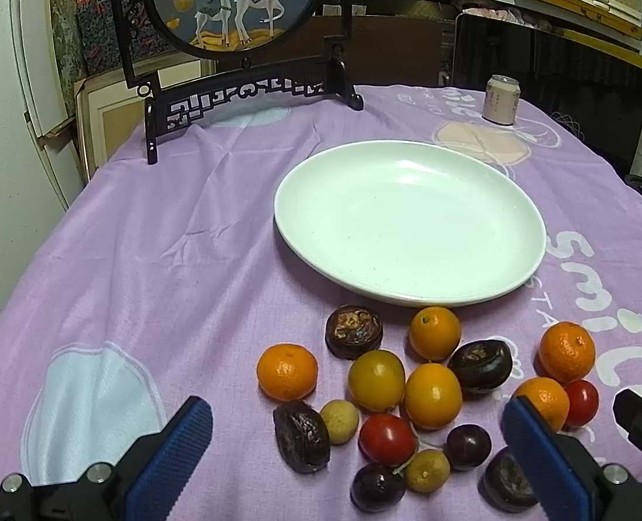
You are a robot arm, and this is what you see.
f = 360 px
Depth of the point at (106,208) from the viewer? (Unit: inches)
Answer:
16.4
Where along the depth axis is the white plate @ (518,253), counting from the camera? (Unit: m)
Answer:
0.291
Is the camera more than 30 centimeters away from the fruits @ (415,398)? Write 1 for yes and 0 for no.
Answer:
0
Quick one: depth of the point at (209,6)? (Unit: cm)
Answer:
45.0
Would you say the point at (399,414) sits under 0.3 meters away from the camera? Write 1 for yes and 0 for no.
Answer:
1
